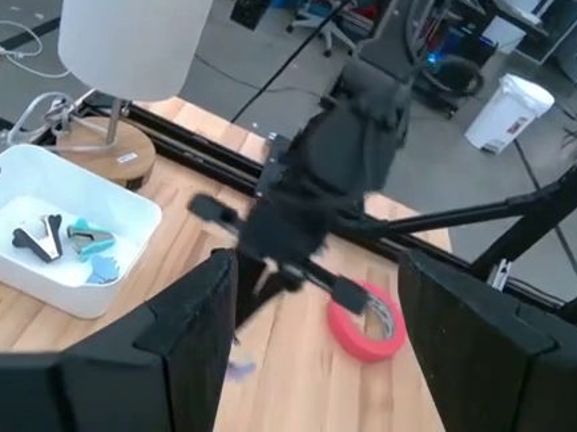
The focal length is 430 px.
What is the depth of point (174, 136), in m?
0.76
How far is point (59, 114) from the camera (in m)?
0.62
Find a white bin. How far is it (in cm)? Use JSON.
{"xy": [31, 185], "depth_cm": 53.2}
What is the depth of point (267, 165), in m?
0.79
